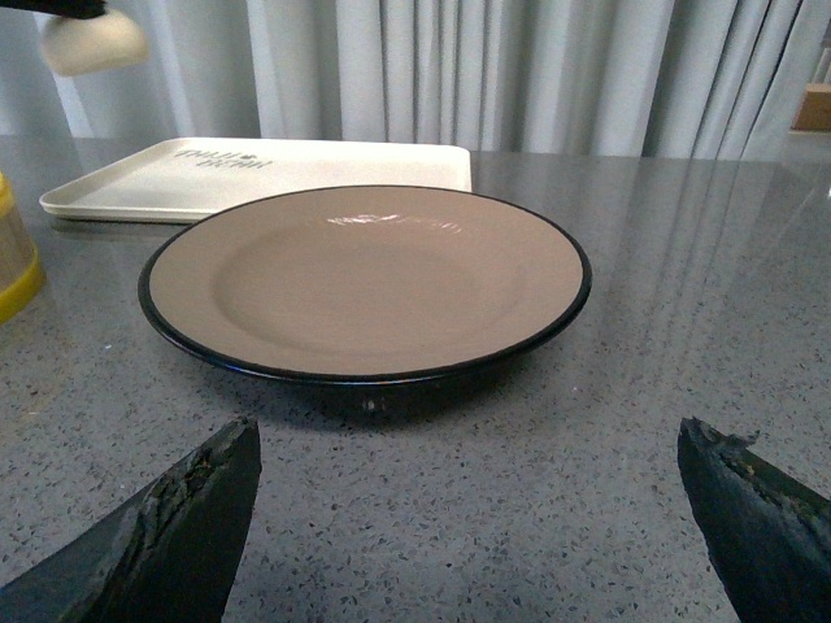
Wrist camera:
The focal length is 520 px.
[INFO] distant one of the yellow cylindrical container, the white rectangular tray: The white rectangular tray.
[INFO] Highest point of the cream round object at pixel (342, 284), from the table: 4.9cm.
